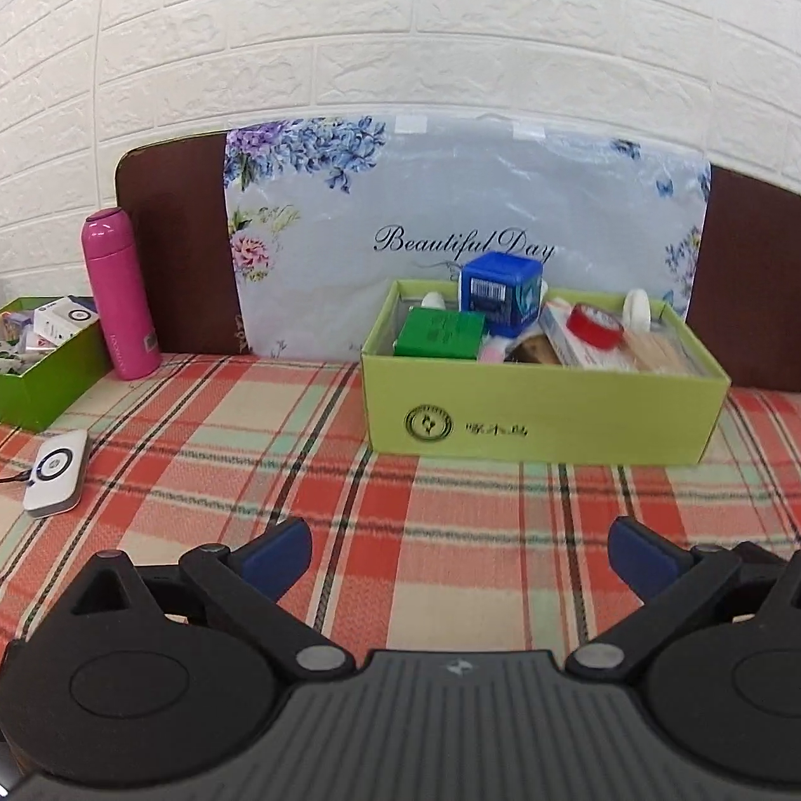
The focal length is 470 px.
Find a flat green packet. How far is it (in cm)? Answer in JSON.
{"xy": [443, 335], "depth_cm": 35.0}
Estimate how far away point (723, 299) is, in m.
0.448
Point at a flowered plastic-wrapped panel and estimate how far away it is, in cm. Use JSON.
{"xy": [466, 218], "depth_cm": 41.9}
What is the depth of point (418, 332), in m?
0.351
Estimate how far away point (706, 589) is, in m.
0.075
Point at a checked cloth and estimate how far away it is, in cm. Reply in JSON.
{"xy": [466, 497], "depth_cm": 33.6}
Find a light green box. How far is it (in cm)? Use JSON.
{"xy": [548, 414], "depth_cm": 34.2}
